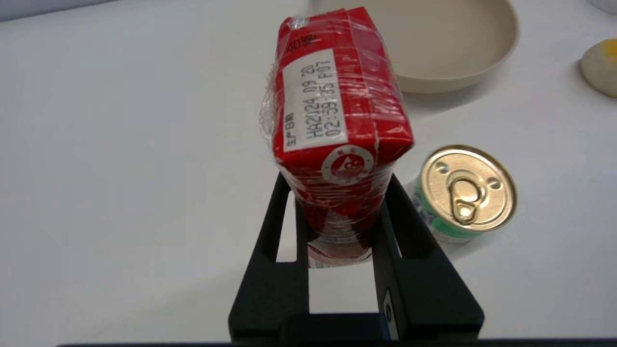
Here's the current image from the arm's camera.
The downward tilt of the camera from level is 60 deg.
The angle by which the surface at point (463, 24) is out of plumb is 78 deg.
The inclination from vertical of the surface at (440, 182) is 86 deg.
